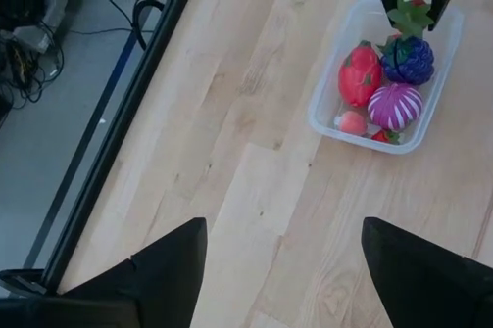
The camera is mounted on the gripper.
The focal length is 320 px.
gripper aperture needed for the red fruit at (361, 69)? 0.047 m
